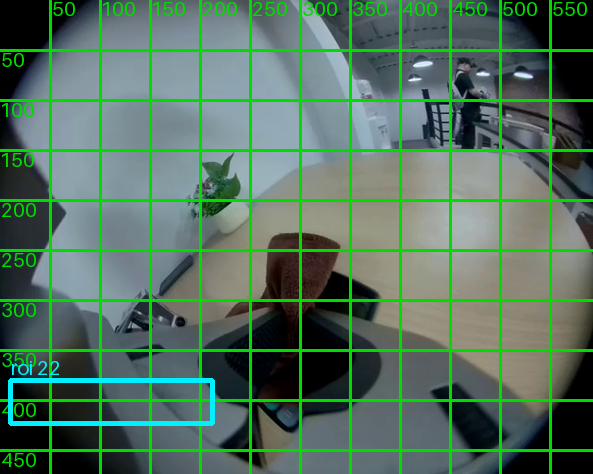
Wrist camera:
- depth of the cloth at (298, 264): 104 millimeters.
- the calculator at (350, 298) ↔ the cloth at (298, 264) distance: 55 millimeters.
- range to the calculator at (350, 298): 108 millimeters.
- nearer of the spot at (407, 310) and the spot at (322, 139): The spot at (407, 310).
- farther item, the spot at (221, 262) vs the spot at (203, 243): The spot at (203, 243).
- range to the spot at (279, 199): 472 millimeters.
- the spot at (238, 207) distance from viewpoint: 433 millimeters.
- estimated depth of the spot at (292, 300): 96 millimeters.
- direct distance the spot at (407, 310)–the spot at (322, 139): 1208 millimeters.
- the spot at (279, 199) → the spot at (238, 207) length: 140 millimeters.
